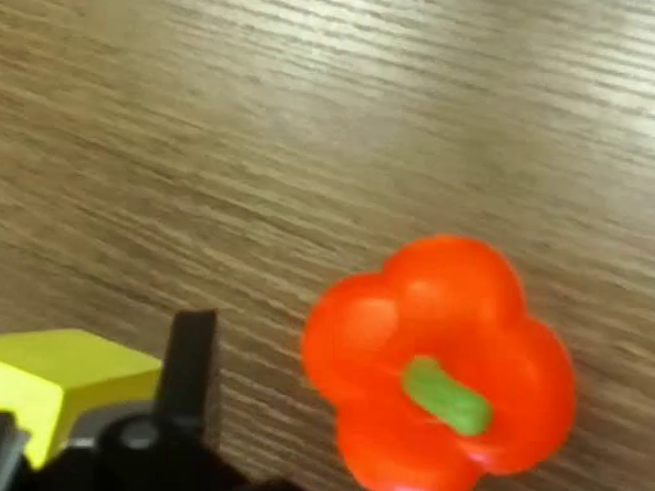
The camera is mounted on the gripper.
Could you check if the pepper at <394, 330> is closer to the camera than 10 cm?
no
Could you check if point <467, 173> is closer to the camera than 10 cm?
no
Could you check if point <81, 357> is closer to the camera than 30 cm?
yes
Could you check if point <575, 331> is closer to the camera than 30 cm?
yes
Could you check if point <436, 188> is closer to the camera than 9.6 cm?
no
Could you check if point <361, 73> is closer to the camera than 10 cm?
no
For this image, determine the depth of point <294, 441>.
23.8 cm
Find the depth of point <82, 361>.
21.3 cm
